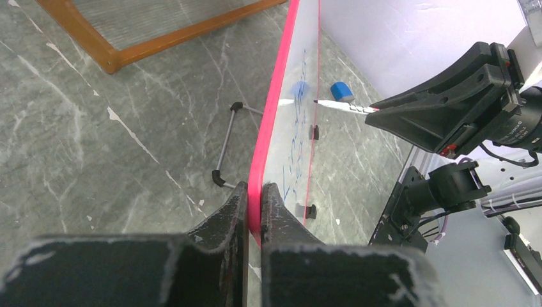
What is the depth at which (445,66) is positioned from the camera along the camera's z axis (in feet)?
2.240

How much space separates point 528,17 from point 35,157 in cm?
46.8

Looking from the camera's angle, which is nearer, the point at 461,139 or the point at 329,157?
the point at 461,139

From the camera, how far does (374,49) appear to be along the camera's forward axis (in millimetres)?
757

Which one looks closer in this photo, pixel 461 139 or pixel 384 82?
pixel 461 139

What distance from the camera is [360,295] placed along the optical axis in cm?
3.0

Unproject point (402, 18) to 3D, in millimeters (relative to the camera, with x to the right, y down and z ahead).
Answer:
(329, -340, 681)

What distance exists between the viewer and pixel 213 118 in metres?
0.439

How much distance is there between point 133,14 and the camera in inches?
17.49

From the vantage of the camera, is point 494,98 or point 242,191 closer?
point 242,191

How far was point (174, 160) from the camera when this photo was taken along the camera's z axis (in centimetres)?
37.7

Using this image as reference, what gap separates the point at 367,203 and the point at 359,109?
289mm

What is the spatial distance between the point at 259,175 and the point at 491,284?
803mm

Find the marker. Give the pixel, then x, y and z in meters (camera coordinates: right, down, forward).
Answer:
[342,107], at (0.082, -0.055, 0.314)

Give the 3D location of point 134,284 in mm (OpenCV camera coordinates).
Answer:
(-15, 15, 31)

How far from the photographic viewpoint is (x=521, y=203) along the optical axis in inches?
27.96

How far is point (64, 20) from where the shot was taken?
36.6 cm

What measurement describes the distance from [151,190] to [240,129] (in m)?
0.174
